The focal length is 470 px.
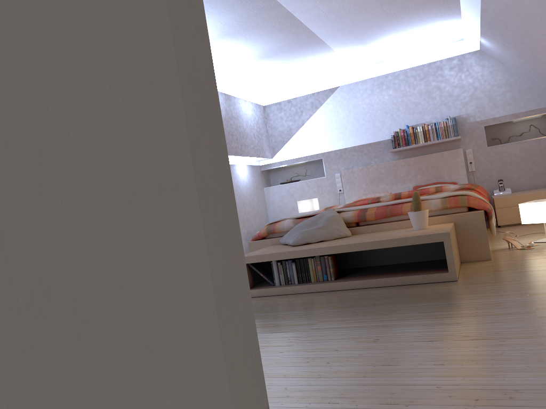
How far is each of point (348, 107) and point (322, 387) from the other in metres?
5.65

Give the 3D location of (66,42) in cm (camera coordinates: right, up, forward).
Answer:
(-64, 50, 146)

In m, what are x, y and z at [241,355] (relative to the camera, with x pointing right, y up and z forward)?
(-0.09, -0.44, 1.39)

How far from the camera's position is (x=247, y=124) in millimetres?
6662

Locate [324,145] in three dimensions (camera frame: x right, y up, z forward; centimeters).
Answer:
(77, 87, 697)

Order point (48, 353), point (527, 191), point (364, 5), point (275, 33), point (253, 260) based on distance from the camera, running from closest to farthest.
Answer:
point (48, 353) → point (253, 260) → point (364, 5) → point (275, 33) → point (527, 191)

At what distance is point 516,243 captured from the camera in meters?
3.71

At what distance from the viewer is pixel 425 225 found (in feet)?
10.9

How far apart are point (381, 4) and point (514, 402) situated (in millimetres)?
4090

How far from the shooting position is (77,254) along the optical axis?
1.49 m

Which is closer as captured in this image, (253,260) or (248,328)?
(248,328)

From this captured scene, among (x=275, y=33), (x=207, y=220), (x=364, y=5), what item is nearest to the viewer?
(x=207, y=220)

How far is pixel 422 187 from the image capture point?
20.5ft

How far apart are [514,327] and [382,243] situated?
4.02ft

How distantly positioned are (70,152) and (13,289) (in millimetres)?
538

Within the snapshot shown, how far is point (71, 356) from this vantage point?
1525 millimetres

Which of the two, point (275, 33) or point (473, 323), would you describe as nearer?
point (473, 323)

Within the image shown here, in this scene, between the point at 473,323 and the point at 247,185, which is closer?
the point at 473,323

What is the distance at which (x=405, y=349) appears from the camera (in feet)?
6.04

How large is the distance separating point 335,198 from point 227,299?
18.7ft

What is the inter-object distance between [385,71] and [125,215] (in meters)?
5.85

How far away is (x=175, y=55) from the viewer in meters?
1.31

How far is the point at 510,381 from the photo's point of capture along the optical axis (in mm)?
1413
